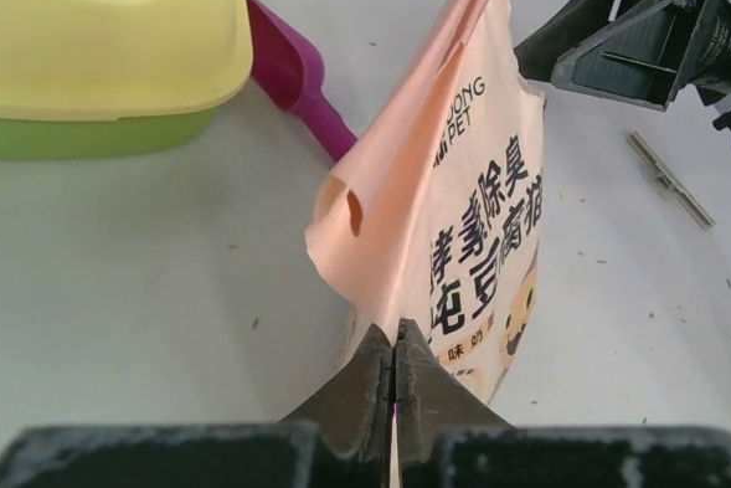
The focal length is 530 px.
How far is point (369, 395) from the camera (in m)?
0.091
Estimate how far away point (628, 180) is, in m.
0.616
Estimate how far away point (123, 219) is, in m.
0.371
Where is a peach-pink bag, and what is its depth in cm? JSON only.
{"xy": [447, 180], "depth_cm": 17.3}
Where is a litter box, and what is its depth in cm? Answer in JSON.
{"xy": [45, 62], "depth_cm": 28.8}
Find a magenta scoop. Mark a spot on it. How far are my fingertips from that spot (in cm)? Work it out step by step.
Where the fingertips would meet: at (395, 331), depth ≈ 14.9 cm
Magenta scoop: at (287, 58), depth ≈ 44.3 cm
Ahead = object depth − fingertip depth = 44.3 − 14.9 = 29.4 cm
Right of the fingertips ≈ -9.3 cm
Down from the fingertips ≈ -19.1 cm
Total distance = √(ahead² + right² + down²) = √(29.4² + (-9.3)² + (-19.1)²) = 36.3 cm
